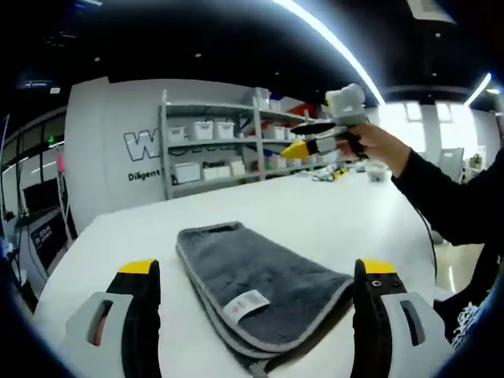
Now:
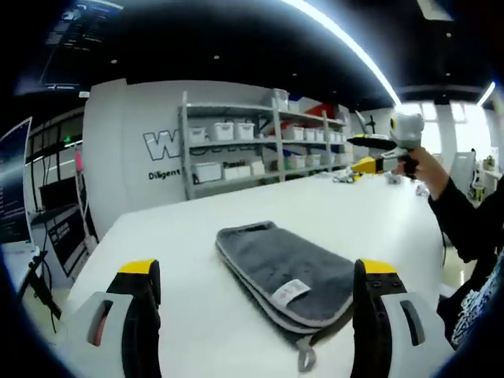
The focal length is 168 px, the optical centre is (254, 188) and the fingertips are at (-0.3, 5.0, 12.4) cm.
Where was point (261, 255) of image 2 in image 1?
[221, 259]
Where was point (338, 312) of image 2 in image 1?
[304, 333]
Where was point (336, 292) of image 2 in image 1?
[303, 306]
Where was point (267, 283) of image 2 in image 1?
[221, 294]
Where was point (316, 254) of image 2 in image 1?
[283, 259]
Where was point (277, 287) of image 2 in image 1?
[230, 298]
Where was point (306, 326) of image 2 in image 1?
[260, 349]
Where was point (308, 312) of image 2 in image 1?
[264, 332]
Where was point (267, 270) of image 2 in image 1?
[225, 277]
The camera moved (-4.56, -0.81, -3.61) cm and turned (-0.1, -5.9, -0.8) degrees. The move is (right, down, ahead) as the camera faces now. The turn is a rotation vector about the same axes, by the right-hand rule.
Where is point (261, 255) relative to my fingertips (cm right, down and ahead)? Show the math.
Same point in image 1: (221, 259)
Lens distortion: too large to triangulate
Depth by eye ≈ 31.4 cm
Right of the camera ≈ 1.3 cm
Down from the camera ≈ 13.2 cm
Offset = (right, down, depth) - fingertips = (1.3, 13.2, 31.4) - (-0.3, 5.0, 12.4) = (1.6, 8.2, 19.0) cm
Between the fingers? no
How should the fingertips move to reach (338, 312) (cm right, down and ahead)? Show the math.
Same point in image 1: (304, 333)
Lens distortion: large, but it has little effect on this depth
Without the rotation = (304, 333) rotated by (0.1, 5.9, 0.8) degrees = (321, 339)
Disparity in y = 339 - 312 = 27 px
Pixels from centre = 339 - 188 = 151 px
Depth = (focal length × move down - pixels from centre × move ahead) / disparity = (168 × (-0.81) - 151 × (-3.61)) / 27 = (-136.08 - (-545.11)) / 27 = 409.03 / 27 = 15.1 cm
Right of the camera ≈ 10.7 cm
Down from the camera ≈ 15.9 cm
Offset = (right, down, depth) - fingertips = (10.7, 15.9, 15.1) - (-0.3, 5.0, 12.4) = (11.0, 10.9, 2.7) cm
Between the fingers? no
